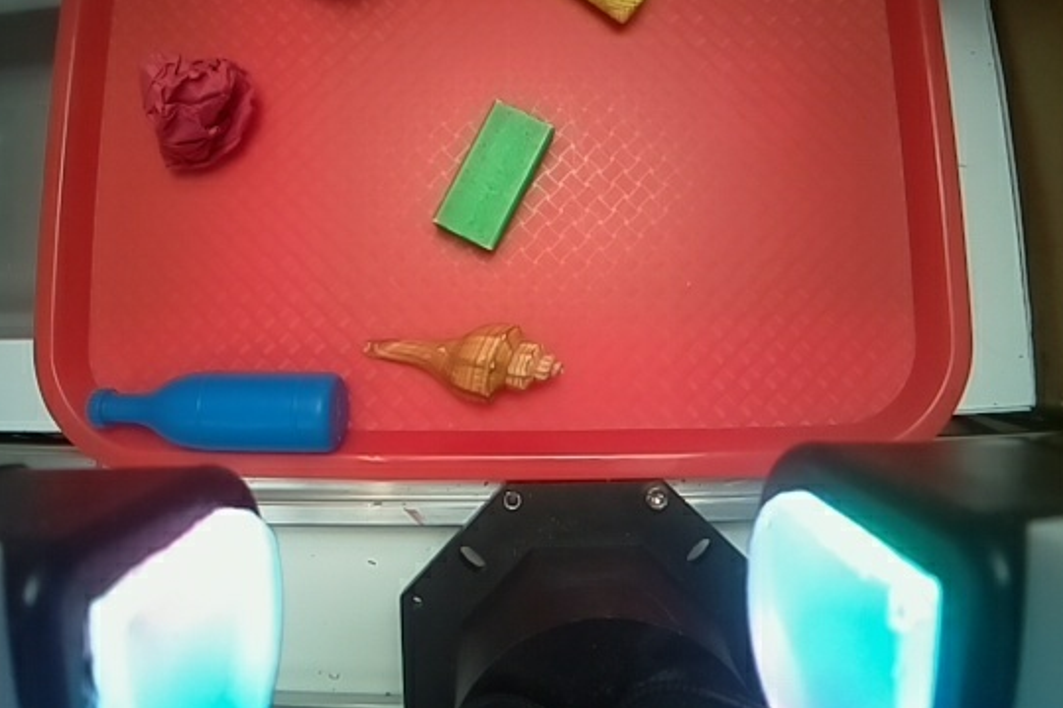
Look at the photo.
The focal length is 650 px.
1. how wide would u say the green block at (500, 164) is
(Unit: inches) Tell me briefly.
The width of the green block at (500, 164) is 1.2 inches.
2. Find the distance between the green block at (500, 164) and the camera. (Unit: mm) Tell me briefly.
The green block at (500, 164) has a depth from the camera of 281 millimeters.
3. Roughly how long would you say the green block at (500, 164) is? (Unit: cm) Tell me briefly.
The maximum extent of the green block at (500, 164) is roughly 6.0 centimeters.
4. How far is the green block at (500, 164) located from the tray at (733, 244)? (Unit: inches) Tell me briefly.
The distance separating the green block at (500, 164) and the tray at (733, 244) is roughly 4.3 inches.
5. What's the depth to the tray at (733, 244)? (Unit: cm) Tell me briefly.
The tray at (733, 244) is at a depth of 29.0 centimeters.
